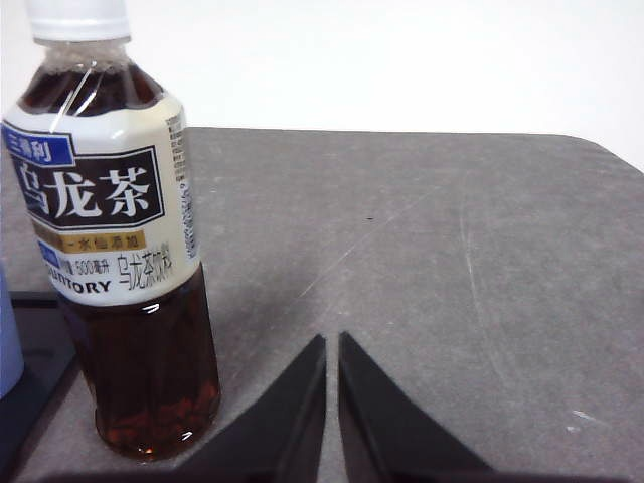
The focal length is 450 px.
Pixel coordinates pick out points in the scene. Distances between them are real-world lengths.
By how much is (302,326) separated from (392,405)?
0.240m

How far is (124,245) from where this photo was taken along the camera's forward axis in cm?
16.7

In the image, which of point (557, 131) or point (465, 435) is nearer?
point (465, 435)

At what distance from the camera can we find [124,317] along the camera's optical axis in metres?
0.183

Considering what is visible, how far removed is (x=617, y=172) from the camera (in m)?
0.603

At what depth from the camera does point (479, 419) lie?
25.9 centimetres

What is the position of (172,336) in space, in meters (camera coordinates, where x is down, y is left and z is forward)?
(0.042, 0.069, 0.199)

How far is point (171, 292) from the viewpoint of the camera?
0.189 meters

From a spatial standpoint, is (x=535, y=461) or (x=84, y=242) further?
(x=535, y=461)

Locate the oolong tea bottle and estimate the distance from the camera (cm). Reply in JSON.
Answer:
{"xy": [116, 235], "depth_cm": 16.5}

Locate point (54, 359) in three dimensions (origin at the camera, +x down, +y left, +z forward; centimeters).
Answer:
(7.3, 16.7, 27.7)

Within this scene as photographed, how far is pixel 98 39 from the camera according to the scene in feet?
0.490

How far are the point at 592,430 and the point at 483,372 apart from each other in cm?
6.4

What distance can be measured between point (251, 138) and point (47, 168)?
525 millimetres

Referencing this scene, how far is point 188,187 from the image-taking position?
182mm

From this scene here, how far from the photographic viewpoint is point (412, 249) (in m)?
0.413

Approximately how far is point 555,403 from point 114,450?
0.247 m

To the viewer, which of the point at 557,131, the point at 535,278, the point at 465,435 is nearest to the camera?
the point at 465,435
